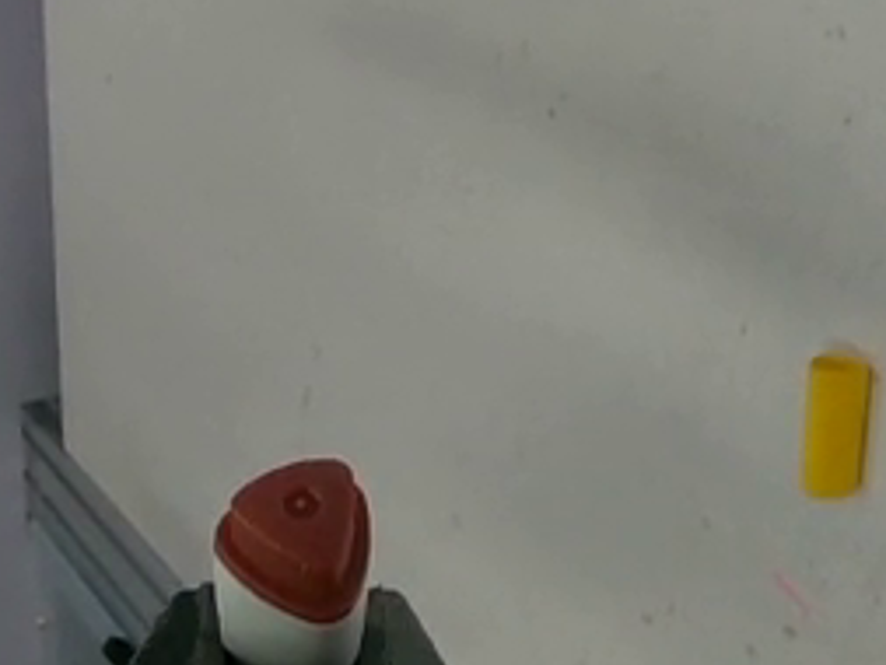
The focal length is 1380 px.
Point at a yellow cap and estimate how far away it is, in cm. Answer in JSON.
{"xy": [835, 432], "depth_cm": 29.8}
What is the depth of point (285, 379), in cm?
54.2
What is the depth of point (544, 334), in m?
0.395
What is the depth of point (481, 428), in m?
0.432
